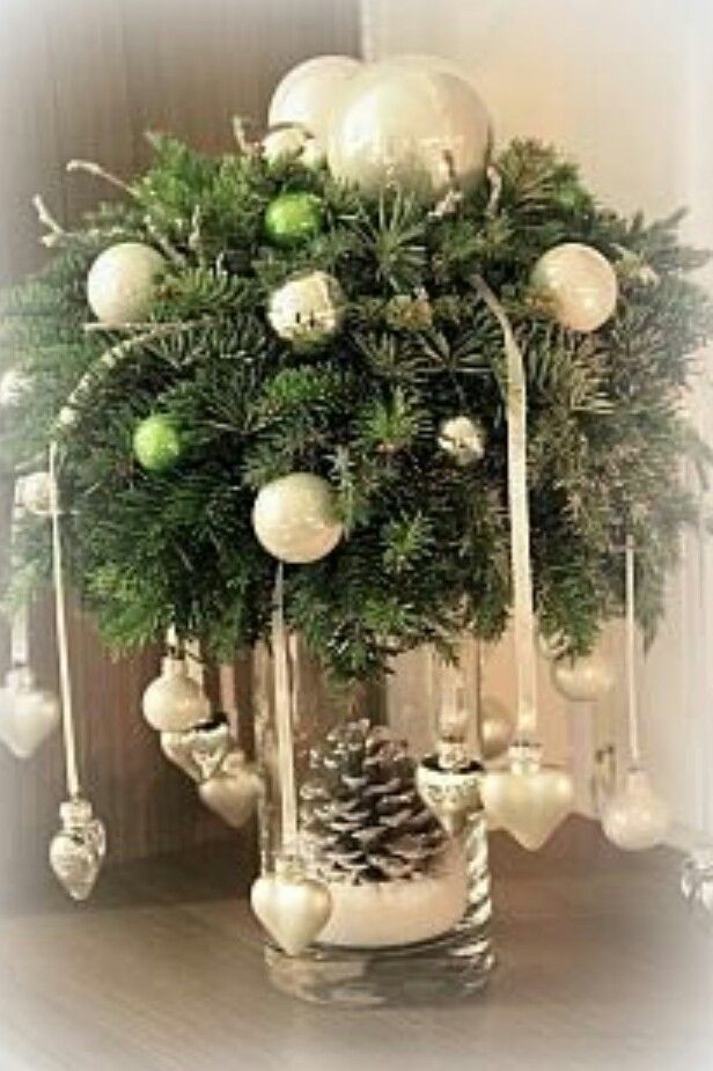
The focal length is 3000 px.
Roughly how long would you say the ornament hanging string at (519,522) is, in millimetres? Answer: Approx. 266 millimetres.
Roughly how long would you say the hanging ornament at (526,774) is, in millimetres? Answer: Approx. 326 millimetres.
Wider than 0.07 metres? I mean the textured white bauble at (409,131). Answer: Yes.
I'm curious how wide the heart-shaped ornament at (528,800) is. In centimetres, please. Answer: Approx. 5.2 centimetres.
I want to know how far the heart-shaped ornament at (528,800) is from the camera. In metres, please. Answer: Approx. 1.710 metres.
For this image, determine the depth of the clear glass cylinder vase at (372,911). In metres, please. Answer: Approx. 1.898 metres.
